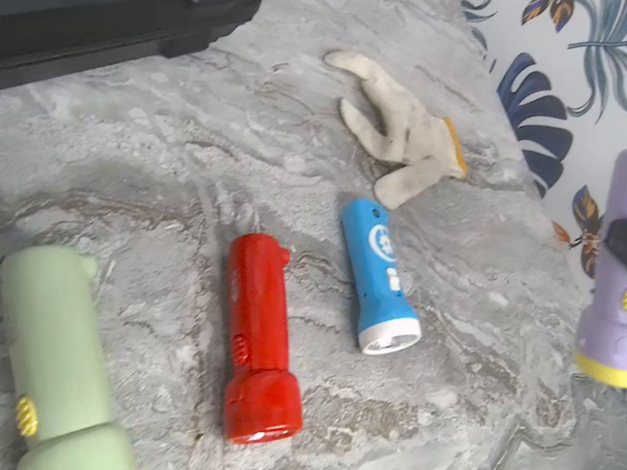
Give me the depth of point [145, 54]. In cm, please. Roughly is fine. 36cm.
What is the distance between the camera and point [88, 97]? In cm, please. Roughly is fine. 34cm.
point [434, 35] or point [167, 422] nearer to camera Point [167, 422].
Point [145, 54] is how far from point [467, 156]? In cm, please. Roughly is fine. 38cm.
please estimate depth for point [467, 156]
In cm, please. Roughly is fine. 59cm.
Checking: how far is point [205, 389] from my camera right now? In cm, please. Roughly is fine. 31cm.
Camera-to-point [136, 275] range? In cm, please. Roughly is fine. 31cm.
